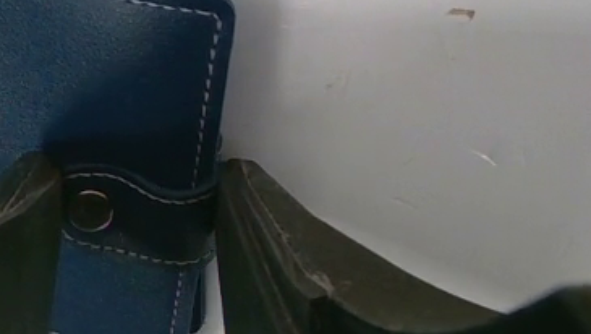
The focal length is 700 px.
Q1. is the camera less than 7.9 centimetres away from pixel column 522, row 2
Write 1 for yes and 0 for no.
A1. 0

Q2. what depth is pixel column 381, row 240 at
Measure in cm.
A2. 16 centimetres

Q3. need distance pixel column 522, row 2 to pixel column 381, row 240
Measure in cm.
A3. 6 centimetres

